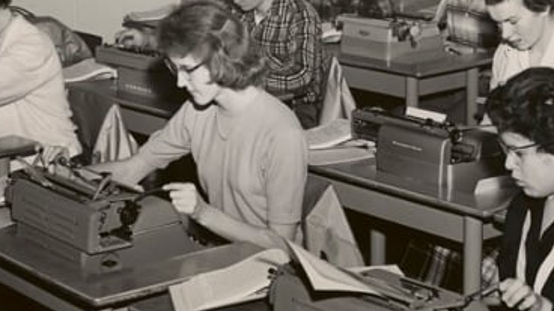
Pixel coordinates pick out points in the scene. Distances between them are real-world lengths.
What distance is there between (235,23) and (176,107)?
5.56ft

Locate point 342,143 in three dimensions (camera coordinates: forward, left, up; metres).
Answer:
(4.88, -0.21, 0.04)

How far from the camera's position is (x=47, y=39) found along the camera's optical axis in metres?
4.98

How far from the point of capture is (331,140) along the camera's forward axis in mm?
4875

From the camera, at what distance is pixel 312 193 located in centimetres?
393

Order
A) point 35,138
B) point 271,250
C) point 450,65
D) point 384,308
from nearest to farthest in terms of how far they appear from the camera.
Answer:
point 384,308 < point 271,250 < point 35,138 < point 450,65

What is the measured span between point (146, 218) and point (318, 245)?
1.40 feet

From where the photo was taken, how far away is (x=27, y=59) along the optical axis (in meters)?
4.90

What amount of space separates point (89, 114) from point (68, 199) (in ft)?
6.27

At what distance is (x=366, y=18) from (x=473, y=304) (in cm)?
351

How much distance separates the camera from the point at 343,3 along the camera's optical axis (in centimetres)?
733

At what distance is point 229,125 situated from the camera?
407 cm

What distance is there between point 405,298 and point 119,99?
3.03 m

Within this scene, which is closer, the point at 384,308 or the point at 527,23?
the point at 384,308

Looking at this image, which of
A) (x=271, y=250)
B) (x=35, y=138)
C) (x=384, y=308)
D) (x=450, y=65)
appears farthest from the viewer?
(x=450, y=65)

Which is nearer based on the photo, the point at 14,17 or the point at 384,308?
the point at 384,308

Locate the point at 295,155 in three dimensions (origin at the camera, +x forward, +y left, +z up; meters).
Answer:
(3.97, -0.05, 0.00)

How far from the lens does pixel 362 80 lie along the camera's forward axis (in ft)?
20.3

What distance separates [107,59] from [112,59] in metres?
0.05

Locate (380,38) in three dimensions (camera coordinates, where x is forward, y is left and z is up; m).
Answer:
(6.18, -0.43, 0.49)

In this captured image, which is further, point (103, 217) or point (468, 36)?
point (468, 36)

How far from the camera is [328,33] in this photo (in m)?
6.70

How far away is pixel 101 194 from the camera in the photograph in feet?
12.0
